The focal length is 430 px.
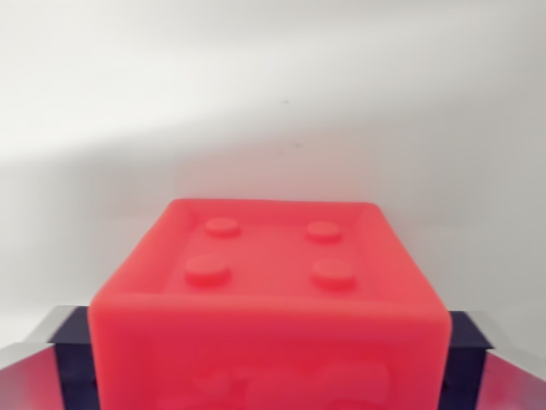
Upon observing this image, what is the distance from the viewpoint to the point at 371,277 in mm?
83

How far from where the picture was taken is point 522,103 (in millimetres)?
107

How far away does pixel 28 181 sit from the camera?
0.370 feet

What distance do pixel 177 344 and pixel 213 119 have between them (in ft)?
0.19

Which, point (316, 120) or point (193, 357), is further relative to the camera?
point (316, 120)

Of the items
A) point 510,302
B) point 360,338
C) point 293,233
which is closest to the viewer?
point 360,338

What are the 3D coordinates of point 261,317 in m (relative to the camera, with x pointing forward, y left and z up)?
(0.070, 0.003, -0.018)

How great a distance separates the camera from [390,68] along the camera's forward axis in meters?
0.10

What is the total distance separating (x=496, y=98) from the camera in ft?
0.35

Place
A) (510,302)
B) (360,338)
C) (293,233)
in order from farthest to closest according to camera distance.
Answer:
(510,302)
(293,233)
(360,338)

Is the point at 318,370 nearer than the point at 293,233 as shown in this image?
Yes

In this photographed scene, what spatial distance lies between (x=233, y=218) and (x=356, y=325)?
4.8 cm

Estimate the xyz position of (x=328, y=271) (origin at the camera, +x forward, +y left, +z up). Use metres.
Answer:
(0.079, -0.009, -0.012)

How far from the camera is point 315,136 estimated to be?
0.358 feet

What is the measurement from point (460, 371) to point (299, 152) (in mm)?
61

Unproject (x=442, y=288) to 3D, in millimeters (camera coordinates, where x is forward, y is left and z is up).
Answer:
(121, -45, -23)

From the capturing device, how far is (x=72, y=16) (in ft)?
0.33

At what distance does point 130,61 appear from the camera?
0.343 feet

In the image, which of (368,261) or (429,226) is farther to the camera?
(429,226)

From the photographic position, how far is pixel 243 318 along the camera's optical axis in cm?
7.0

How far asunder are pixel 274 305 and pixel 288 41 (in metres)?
0.06

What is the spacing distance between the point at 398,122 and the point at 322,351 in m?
0.06

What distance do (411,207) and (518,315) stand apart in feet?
0.15
